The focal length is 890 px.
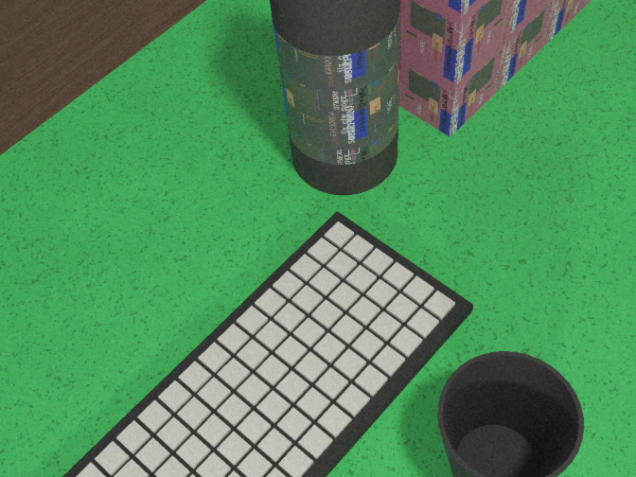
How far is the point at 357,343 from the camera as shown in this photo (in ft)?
2.04

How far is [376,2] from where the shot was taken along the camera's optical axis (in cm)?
55.8

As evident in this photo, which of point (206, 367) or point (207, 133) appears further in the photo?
point (207, 133)

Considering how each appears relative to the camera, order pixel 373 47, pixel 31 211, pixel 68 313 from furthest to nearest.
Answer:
pixel 31 211
pixel 68 313
pixel 373 47

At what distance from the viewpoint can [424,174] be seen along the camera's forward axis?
0.72 m

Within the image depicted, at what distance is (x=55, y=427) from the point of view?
620 millimetres

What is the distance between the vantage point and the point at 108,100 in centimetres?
78.7

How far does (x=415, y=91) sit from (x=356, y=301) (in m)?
0.19

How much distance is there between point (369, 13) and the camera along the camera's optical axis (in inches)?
22.13

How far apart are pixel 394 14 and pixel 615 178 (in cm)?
24.3

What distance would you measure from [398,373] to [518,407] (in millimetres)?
84

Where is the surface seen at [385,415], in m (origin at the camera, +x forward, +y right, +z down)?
(0.609, 0.046, 0.121)

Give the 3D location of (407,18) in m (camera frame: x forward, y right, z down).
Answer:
(0.672, 0.067, -0.166)

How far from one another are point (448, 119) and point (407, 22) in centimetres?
9.1

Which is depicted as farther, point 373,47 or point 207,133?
point 207,133

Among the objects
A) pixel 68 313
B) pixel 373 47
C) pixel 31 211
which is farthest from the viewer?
pixel 31 211

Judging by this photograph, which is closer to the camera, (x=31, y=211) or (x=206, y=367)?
(x=206, y=367)

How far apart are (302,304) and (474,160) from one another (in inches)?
7.71

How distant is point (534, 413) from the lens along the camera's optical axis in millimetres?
566

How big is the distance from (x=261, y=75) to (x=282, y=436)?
0.34 meters

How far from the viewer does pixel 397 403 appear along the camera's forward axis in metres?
0.61

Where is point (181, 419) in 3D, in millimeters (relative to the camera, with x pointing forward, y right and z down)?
(602, -92, 122)

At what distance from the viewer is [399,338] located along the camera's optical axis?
0.62 m
